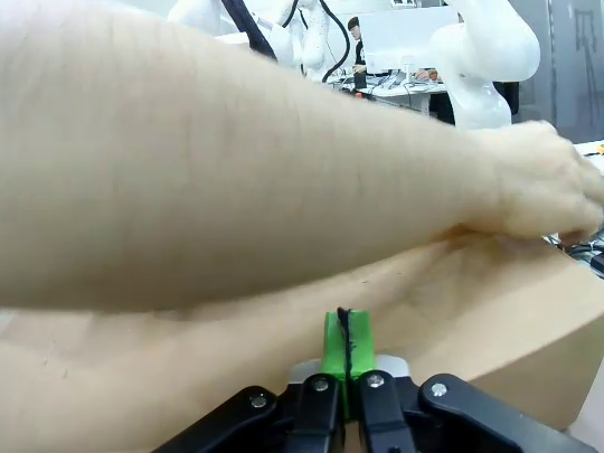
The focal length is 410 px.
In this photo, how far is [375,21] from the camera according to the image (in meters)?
2.125

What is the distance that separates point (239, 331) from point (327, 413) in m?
0.104

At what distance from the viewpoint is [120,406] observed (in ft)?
0.492

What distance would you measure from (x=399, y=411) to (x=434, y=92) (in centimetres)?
239.2

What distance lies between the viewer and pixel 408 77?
2226 mm

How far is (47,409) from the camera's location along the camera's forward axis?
0.148m

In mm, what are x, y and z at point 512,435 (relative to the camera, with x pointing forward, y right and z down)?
(75, 48, 48)

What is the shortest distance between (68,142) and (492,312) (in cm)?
18.0

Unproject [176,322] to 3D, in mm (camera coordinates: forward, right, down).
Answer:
(202, -66, 51)

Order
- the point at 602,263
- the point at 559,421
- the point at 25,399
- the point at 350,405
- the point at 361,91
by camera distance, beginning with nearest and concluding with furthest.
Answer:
the point at 350,405, the point at 25,399, the point at 559,421, the point at 602,263, the point at 361,91

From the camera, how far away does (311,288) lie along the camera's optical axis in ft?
0.707

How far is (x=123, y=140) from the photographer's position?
89 millimetres

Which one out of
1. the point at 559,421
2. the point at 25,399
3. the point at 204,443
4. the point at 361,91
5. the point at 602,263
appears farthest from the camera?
the point at 361,91

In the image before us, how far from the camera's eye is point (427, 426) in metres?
0.095

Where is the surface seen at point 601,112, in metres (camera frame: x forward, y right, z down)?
(2.410, 2.290, -0.868)

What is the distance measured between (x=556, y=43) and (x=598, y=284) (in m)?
3.502

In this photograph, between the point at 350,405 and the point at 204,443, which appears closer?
the point at 204,443

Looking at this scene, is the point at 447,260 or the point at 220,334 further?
the point at 447,260

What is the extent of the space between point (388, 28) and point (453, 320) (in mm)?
2317

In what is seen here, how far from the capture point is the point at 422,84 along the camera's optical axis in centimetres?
221.5

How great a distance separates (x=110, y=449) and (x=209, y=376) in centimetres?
5.5

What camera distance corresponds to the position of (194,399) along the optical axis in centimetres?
15.3

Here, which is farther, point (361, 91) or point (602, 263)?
point (361, 91)
